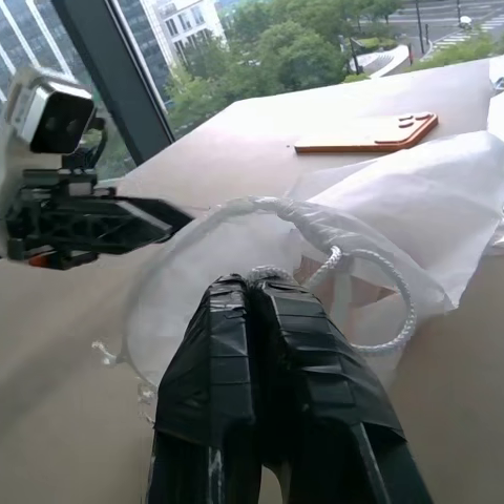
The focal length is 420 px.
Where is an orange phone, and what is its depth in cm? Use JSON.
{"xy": [392, 133], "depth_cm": 42.2}
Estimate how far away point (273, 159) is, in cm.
53.1
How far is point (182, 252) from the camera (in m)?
0.158
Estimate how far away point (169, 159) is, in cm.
73.4
